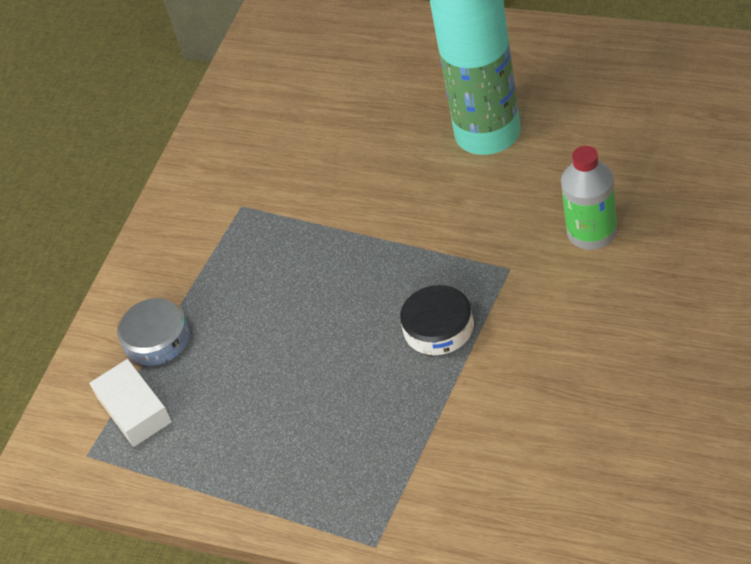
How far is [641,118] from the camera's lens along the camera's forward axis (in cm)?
206.2

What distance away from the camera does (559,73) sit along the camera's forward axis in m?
2.14

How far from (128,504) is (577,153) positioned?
0.66m

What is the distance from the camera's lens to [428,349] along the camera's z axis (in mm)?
1864

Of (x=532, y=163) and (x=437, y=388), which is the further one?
(x=532, y=163)

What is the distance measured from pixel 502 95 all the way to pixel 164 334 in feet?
1.70

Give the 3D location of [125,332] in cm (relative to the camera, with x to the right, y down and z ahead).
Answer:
(-30.6, 6.1, 193.2)

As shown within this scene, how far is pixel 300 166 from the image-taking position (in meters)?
2.11

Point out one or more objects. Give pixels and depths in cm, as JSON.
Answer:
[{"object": "box", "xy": [130, 402], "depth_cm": 186.4}]

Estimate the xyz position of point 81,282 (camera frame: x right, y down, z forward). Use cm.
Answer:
(-61.0, 0.1, 328.0)

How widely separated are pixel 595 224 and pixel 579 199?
4.8cm

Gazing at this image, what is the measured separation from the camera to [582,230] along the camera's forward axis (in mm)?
1914

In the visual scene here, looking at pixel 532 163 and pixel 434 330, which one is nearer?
pixel 434 330

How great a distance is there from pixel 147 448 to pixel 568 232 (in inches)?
22.52

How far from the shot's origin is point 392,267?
197.2 cm

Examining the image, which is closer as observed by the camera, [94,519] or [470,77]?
[94,519]

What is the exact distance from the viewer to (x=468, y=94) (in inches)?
78.23

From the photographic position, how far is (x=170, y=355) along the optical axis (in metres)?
1.93
